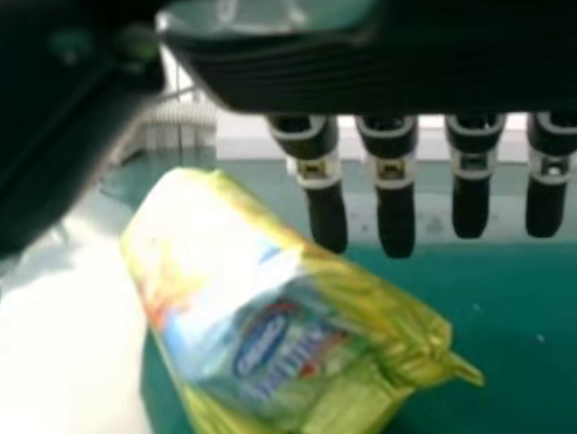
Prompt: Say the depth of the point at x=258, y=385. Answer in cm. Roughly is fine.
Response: 12 centimetres.

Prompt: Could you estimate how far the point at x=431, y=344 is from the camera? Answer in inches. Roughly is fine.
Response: 5 inches.

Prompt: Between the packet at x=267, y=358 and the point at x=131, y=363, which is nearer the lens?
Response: The packet at x=267, y=358.

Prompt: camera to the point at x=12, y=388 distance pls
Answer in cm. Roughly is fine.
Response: 19 centimetres.

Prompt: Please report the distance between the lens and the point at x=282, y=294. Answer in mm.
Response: 121 millimetres.

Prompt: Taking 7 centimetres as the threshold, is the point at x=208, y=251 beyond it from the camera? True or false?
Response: True.

